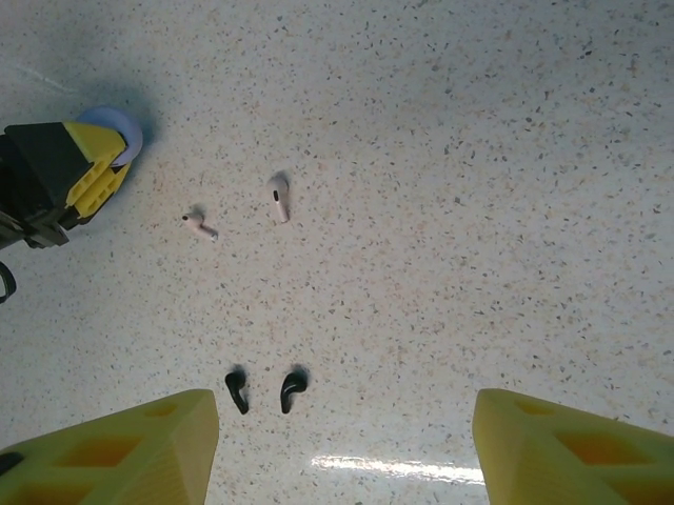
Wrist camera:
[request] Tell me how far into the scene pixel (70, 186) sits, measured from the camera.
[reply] It's roughly 28.0 centimeters from the lens.
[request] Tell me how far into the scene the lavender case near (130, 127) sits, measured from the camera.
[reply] It's roughly 33.3 centimeters from the lens.
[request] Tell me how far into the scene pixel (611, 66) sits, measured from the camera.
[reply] It's roughly 21.5 centimeters from the lens.
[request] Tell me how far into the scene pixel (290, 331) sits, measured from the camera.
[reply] It's roughly 29.9 centimeters from the lens.
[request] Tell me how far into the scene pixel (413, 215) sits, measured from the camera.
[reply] It's roughly 26.0 centimeters from the lens.
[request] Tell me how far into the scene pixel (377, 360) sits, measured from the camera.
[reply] It's roughly 27.0 centimeters from the lens.
